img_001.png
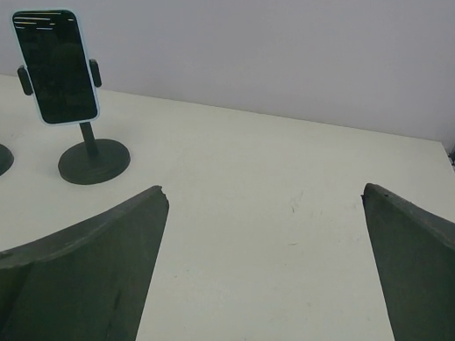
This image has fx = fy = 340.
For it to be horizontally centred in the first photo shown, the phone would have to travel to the right.
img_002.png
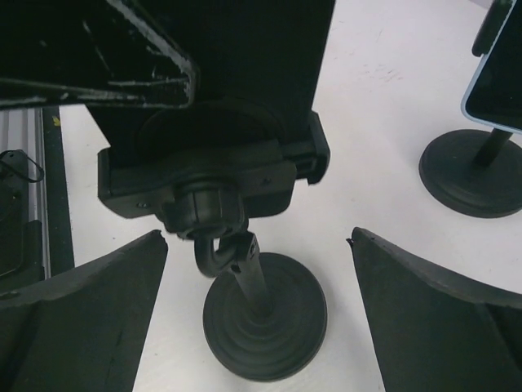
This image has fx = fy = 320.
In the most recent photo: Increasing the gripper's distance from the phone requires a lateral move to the left.
